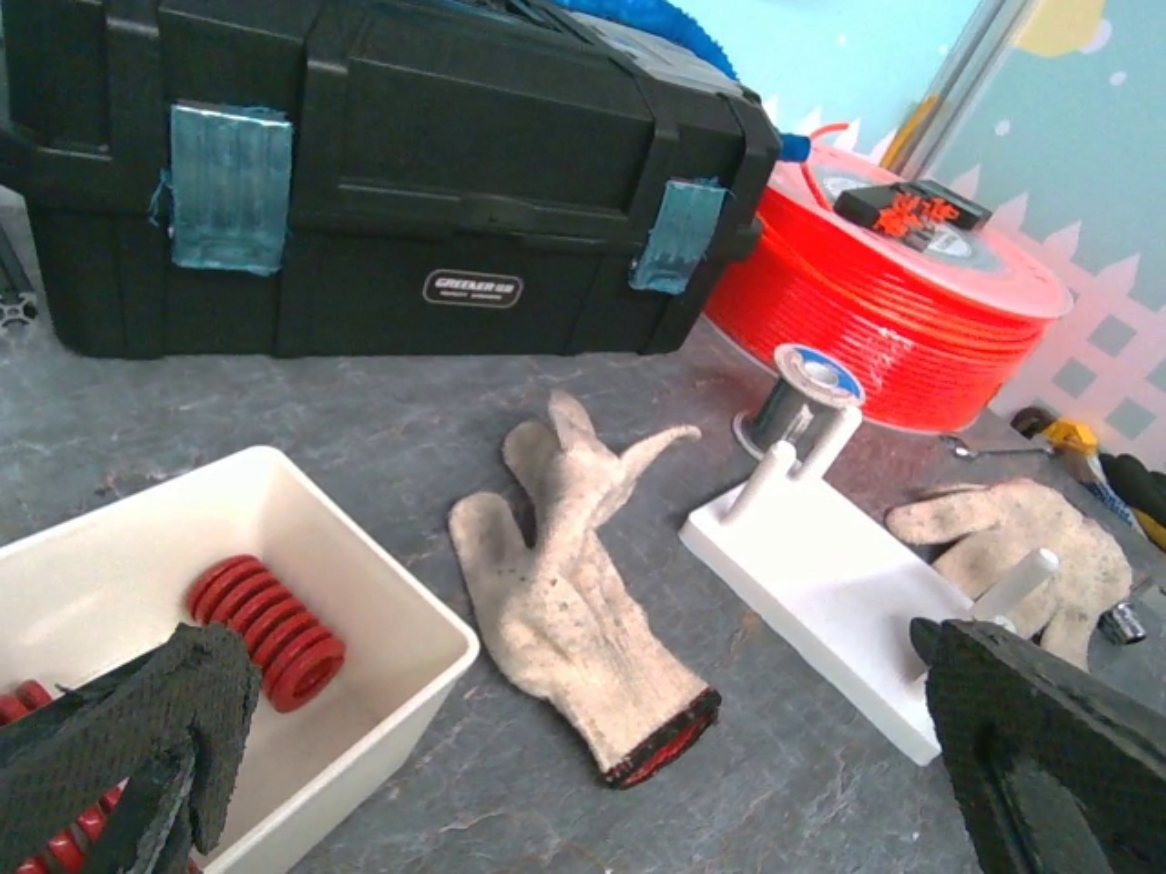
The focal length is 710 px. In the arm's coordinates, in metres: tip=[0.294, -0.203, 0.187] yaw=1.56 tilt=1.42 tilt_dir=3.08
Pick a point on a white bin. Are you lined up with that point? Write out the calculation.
White bin: at (95, 587)
Going straight down, the gripper lands: below the picture
Error right in the picture ≈ -0.128 m
Error up in the picture ≈ 0.095 m
Picture right, in the arm's axes = (cos(yaw), sin(yaw)) = (cos(1.56), sin(1.56)) = (0.011, 1.000)
Picture up, in the arm's axes = (-sin(yaw), cos(yaw)) = (-1.000, 0.011)
Move = error right × picture right + error up × picture up = -0.128 × (0.011, 1.000) + 0.095 × (-1.000, 0.011) = (-0.096, -0.127) m
Goal = tip + move = (0.294, -0.203) + (-0.096, -0.127) = (0.198, -0.330) m
Distance to move = √((-0.096)² + (-0.127)²) = 0.159 m
Lined up (within 0.02 m)? 0.159 ≥ 0.02, so no
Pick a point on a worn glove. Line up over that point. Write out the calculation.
Worn glove: at (565, 629)
Going straight down, the gripper lands: below the picture
Error right in the picture ≈ 0.029 m
Error up in the picture ≈ 0.135 m
Picture right, in the arm's axes = (cos(yaw), sin(yaw)) = (cos(1.56), sin(1.56)) = (0.011, 1.000)
Picture up, in the arm's axes = (-sin(yaw), cos(yaw)) = (-1.000, 0.011)
Move = error right × picture right + error up × picture up = 0.029 × (0.011, 1.000) + 0.135 × (-1.000, 0.011) = (-0.135, 0.030) m
Goal = tip + move = (0.294, -0.203) + (-0.135, 0.030) = (0.159, -0.173) m
Distance to move = √((-0.135)² + 0.030²) = 0.138 m
Already lined up (within 0.02 m)? 0.138 ≥ 0.02, so no
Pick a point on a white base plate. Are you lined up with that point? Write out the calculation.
White base plate: at (808, 559)
Going straight down, the gripper lands: below the picture
Error right in the picture ≈ 0.167 m
Error up in the picture ≈ 0.229 m
Picture right, in the arm's axes = (cos(yaw), sin(yaw)) = (cos(1.56), sin(1.56)) = (0.011, 1.000)
Picture up, in the arm's axes = (-sin(yaw), cos(yaw)) = (-1.000, 0.011)
Move = error right × picture right + error up × picture up = 0.167 × (0.011, 1.000) + 0.229 × (-1.000, 0.011) = (-0.227, 0.170) m
Goal = tip + move = (0.294, -0.203) + (-0.227, 0.170) = (0.067, -0.033) m
Distance to move = √((-0.227)² + 0.170²) = 0.284 m
Lined up (within 0.02 m)? 0.284 ≥ 0.02, so no
